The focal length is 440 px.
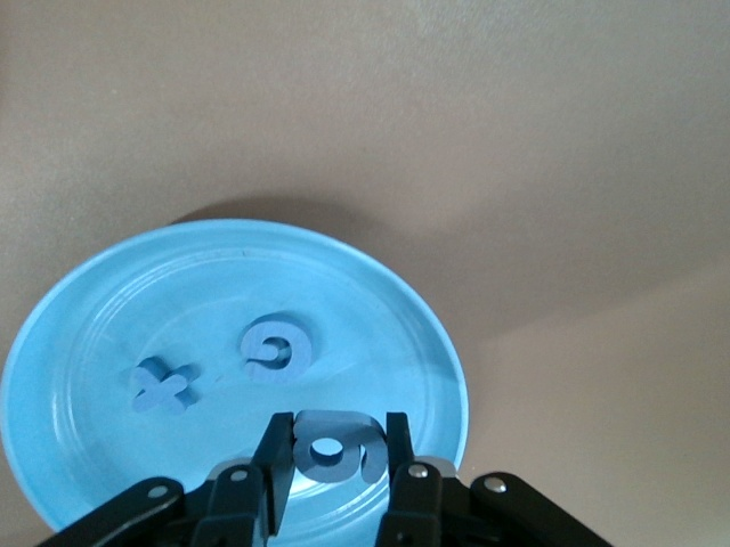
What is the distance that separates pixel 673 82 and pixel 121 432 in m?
0.29

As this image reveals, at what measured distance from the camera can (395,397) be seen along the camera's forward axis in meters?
0.21

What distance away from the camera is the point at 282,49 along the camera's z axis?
6.64 inches

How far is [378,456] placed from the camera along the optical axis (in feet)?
0.49

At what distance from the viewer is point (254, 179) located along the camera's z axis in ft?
0.60

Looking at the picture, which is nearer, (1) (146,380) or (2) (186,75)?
(2) (186,75)

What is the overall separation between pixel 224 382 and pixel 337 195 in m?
0.10

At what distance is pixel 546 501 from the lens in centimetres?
10.1

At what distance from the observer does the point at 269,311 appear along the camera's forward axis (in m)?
0.20

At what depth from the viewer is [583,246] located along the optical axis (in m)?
0.21

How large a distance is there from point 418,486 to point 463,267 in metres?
0.12

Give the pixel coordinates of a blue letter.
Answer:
(332,448)

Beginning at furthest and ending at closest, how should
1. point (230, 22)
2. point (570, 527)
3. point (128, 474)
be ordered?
point (128, 474) > point (230, 22) > point (570, 527)

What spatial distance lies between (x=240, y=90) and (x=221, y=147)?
0.077ft

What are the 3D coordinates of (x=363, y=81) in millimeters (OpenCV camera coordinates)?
(-2, -77, 175)

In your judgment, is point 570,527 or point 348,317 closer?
point 570,527

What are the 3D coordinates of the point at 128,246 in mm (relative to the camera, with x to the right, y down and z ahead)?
(-90, -11, 165)

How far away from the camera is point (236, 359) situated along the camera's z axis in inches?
7.96
